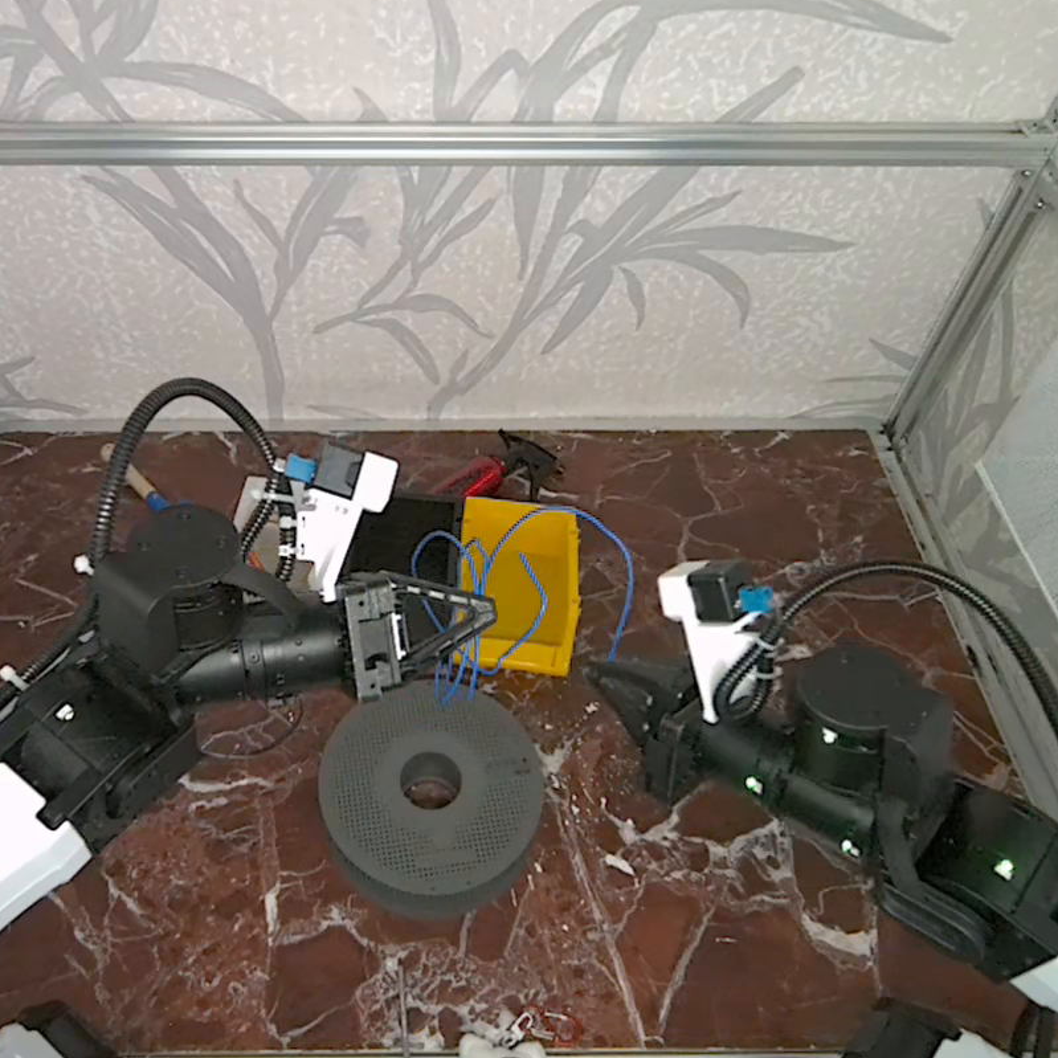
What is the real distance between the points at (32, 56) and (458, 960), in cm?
90.6
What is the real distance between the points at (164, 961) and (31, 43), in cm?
83.6
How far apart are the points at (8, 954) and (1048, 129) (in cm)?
123.5
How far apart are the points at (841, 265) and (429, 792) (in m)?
0.748
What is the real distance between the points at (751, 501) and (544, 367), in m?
0.298
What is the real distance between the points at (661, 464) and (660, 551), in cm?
13.8
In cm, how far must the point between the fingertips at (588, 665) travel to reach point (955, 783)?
22.7
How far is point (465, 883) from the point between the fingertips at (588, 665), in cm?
25.4
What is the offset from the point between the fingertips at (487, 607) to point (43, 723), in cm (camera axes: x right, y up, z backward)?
-23.4, -4.8, 10.7
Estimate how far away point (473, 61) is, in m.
0.928
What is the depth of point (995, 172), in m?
1.013
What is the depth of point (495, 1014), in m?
0.804
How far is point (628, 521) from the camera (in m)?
1.172
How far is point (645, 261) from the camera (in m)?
1.104
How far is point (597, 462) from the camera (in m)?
1.205
